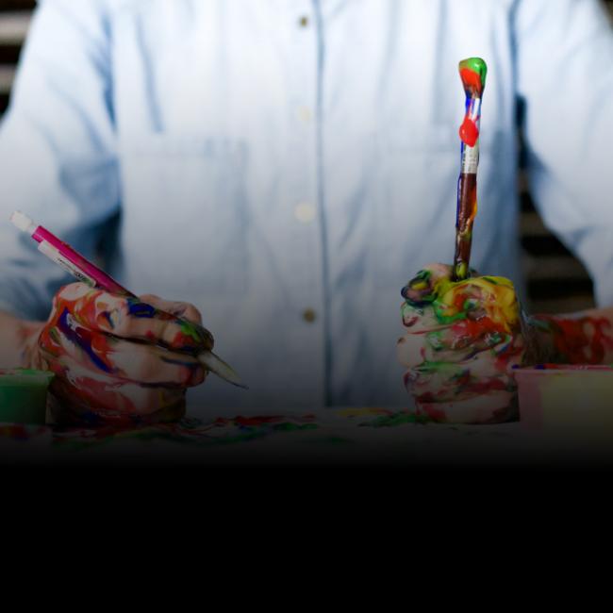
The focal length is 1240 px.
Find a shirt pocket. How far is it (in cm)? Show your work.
Position in the image: (185, 214)
Opposite edges: (177, 139), (192, 295)
Size in the image = sqrt((192 - 177)^2 + (295 - 139)^2) = 157 px
Actual size: about 12.9 cm
Depth = focal length * actual size / size in the image = 1240 * 12.9 / 157 = 101.9 cm
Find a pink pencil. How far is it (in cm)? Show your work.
Position in the image: (101, 282)
Opposite edges: (10, 216), (244, 386)
Size in the image = sqrt((244 - 10)^2 + (386 - 216)^2) = 289 px
Actual size: about 17.5 cm
Depth = focal length * actual size / size in the image = 1240 * 17.5 / 289 = 75.1 cm
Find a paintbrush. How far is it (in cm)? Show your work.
Position in the image: (469, 163)
Opposite edges: (461, 280), (474, 57)
Size in the image = sqrt((474 - 461)^2 + (280 - 57)^2) = 223 px
Actual size: about 13.3 cm
Depth = focal length * actual size / size in the image = 1240 * 13.3 / 223 = 74.0 cm
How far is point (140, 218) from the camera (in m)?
1.027
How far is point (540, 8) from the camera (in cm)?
102.6
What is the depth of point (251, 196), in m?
1.006
